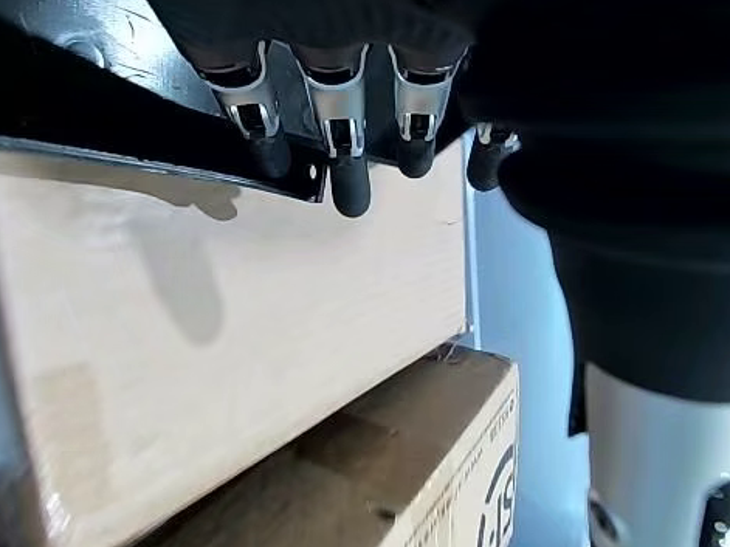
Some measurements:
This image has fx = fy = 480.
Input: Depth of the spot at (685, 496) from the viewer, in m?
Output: Close to 0.069 m.
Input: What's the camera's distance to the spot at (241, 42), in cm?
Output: Its depth is about 8.3 cm.
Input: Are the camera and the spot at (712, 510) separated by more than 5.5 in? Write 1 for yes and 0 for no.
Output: 0
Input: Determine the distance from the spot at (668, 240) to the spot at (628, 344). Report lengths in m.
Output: They're about 0.018 m apart.
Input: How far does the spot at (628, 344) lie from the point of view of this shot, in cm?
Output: Around 6.5 cm.
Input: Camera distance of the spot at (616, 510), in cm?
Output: That's 7.8 cm.
